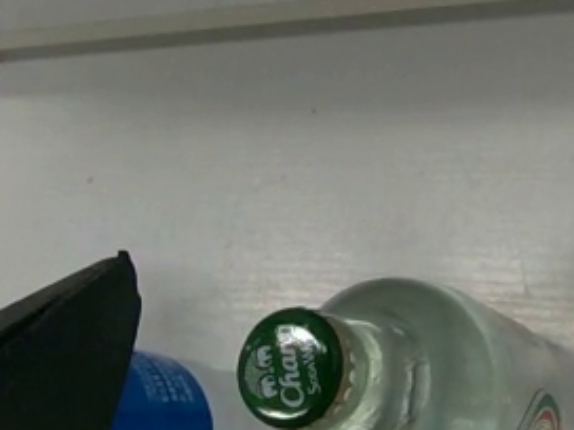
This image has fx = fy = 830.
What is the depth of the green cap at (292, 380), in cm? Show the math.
True size ≈ 2.6 cm
Endpoints: (292, 308), (292, 428)
Apparent size = 428 − 308 = 120 px
Depth = focal length × true size / apparent size = 830 × 2.6 / 120 = 18.0 cm
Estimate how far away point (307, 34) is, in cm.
42.4
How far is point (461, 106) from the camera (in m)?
0.38
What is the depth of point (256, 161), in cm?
41.3
